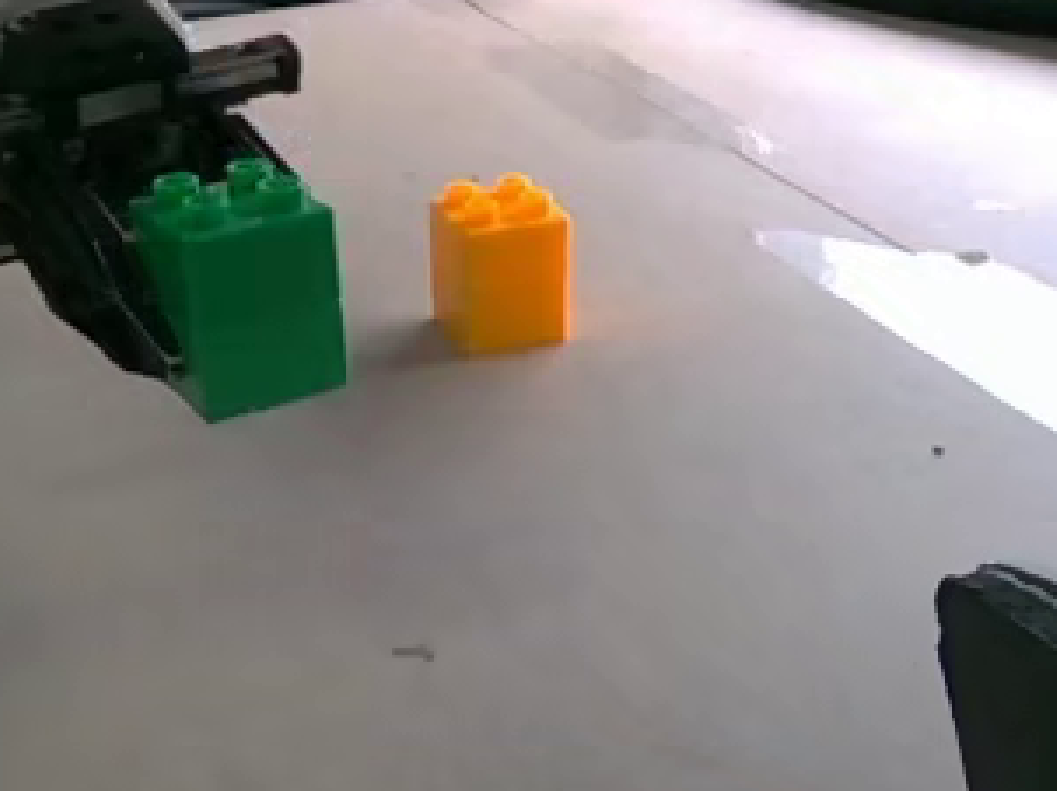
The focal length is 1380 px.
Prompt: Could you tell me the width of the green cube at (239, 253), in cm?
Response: About 3.3 cm

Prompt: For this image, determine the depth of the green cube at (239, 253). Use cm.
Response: About 25.1 cm

